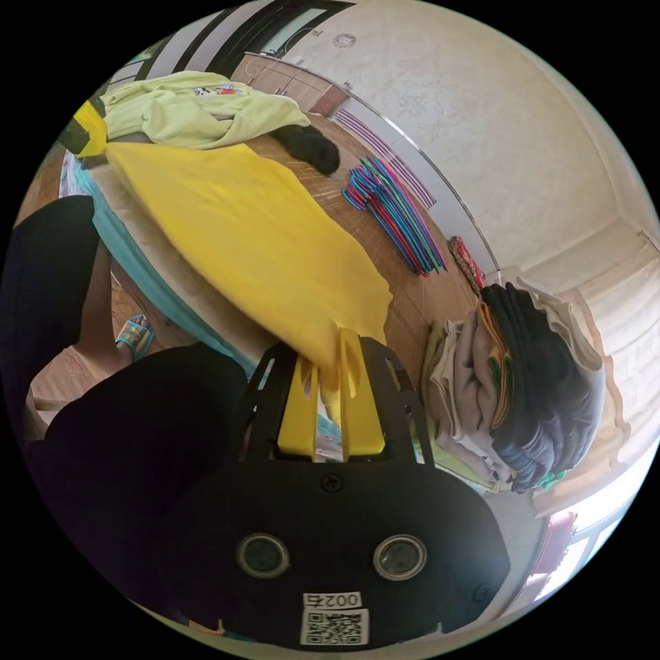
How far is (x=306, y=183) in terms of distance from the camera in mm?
392

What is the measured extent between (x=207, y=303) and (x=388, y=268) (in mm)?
455

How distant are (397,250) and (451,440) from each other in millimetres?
579

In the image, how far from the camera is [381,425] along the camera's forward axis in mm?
66

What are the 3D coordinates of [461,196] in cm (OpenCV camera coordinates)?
(134.8, -142.4, 143.6)

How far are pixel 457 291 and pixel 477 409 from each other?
109.6 cm

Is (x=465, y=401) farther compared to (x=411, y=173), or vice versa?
(x=411, y=173)

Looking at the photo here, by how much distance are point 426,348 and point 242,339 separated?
0.462m

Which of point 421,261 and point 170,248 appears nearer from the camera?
point 170,248

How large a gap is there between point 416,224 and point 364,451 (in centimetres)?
62.4

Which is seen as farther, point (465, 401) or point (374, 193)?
point (374, 193)

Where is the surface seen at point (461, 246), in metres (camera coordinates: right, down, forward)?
(1.368, -0.923, 1.650)

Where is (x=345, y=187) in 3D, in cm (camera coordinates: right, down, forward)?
(4.4, -49.3, 54.2)

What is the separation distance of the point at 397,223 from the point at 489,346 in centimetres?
45.8

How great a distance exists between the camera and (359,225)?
18.99 inches

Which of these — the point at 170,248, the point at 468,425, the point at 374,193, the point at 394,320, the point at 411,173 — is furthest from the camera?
the point at 411,173

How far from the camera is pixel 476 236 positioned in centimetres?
161.9

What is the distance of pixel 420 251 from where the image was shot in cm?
54.3

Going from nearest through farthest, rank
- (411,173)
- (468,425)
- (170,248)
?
(170,248) → (468,425) → (411,173)

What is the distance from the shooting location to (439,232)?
1.716 m

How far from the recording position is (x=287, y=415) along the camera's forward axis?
69mm

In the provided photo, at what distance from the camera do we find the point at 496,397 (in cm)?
24.9

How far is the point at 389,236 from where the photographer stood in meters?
0.612
